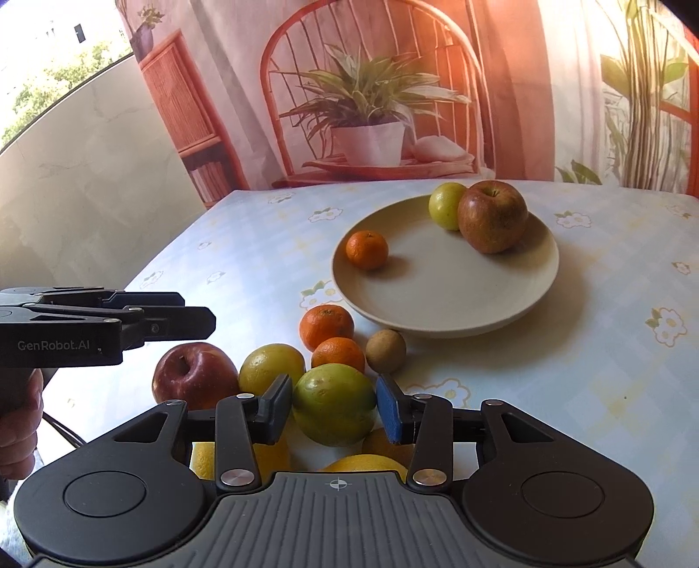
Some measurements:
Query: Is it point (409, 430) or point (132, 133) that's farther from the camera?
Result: I think point (132, 133).
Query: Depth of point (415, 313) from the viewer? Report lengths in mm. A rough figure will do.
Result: Looks like 245 millimetres.
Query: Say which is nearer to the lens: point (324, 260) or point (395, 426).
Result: Pretty sure it's point (395, 426).
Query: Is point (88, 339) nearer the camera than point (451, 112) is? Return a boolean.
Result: True
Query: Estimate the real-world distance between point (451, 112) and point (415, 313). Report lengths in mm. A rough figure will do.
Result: About 389 millimetres.
